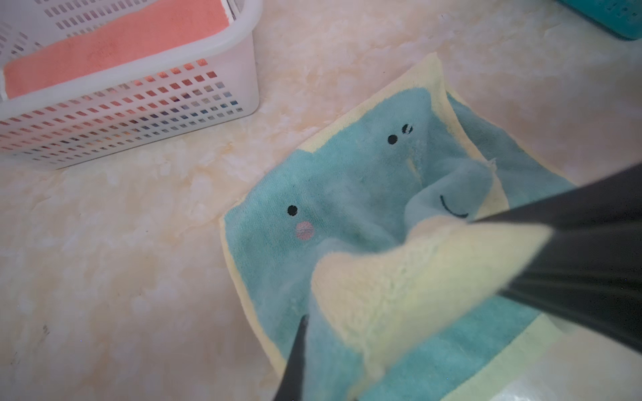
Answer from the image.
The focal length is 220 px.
Weighing the teal towel near [346, 181] against the surface at [88, 162] for camera distance, the nearer is the teal towel near [346, 181].
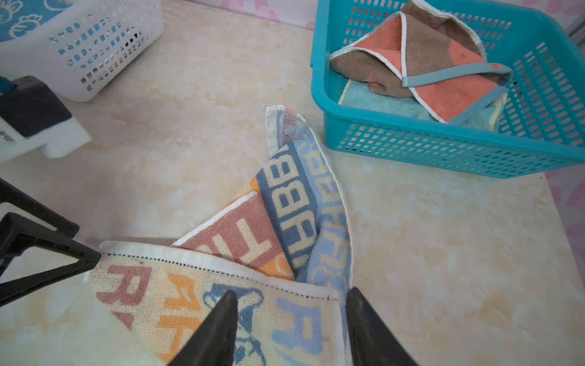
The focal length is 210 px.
Weighing the surface at [320, 315] against the teal towel near [373, 101] for camera distance, the nearer is the surface at [320, 315].
